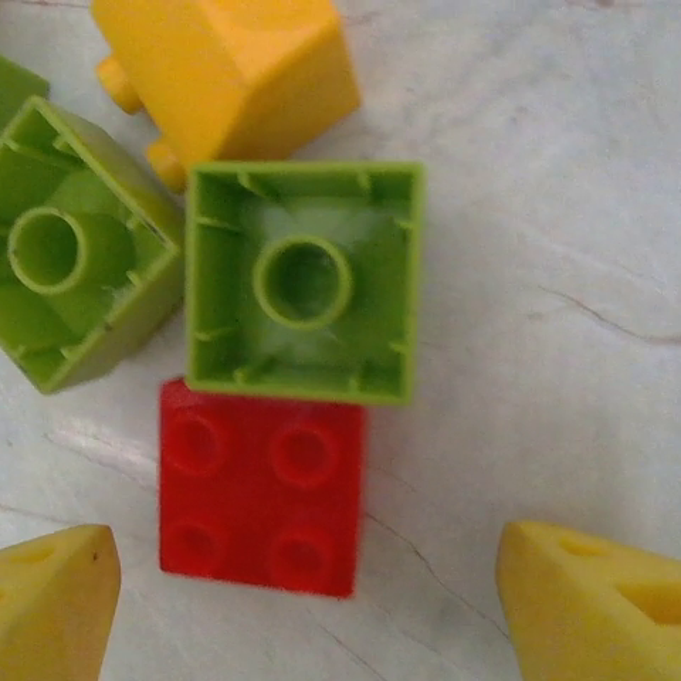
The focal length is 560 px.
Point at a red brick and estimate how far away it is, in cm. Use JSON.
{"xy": [261, 490], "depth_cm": 8.2}
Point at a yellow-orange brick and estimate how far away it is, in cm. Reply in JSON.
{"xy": [226, 71], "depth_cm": 6.7}
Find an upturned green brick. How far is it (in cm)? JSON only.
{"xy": [304, 277], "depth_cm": 8.3}
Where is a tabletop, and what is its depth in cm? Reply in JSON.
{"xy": [588, 213], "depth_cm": 8.8}
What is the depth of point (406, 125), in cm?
9.2
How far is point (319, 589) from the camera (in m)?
0.08
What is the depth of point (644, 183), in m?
0.09
